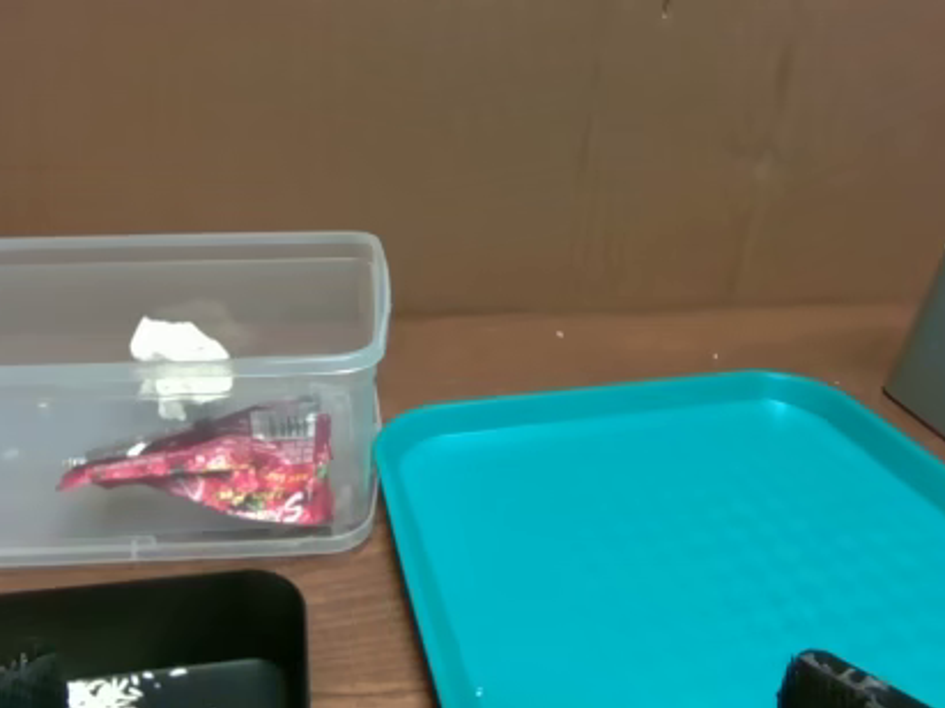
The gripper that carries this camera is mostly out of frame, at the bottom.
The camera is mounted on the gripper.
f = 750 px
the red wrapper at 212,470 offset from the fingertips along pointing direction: 9 inches
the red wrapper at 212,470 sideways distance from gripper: 4 inches to the left
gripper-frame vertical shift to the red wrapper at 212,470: 4 inches down
